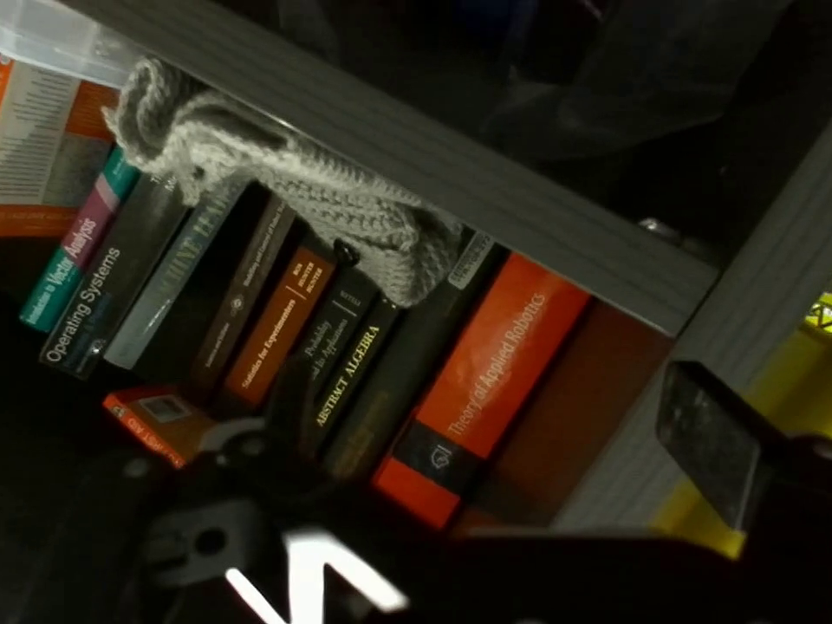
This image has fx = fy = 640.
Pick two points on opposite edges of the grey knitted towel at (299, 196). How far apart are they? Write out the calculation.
Physical span ≈ 19.0 cm
Opposite edges: (120, 102), (446, 274)
Span in the image = √((446 − 120)² + (274 − 102)²) = 369 px
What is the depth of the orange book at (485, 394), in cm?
36.1
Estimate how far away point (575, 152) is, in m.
0.355
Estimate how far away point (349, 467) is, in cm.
41.8
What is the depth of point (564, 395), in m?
0.304
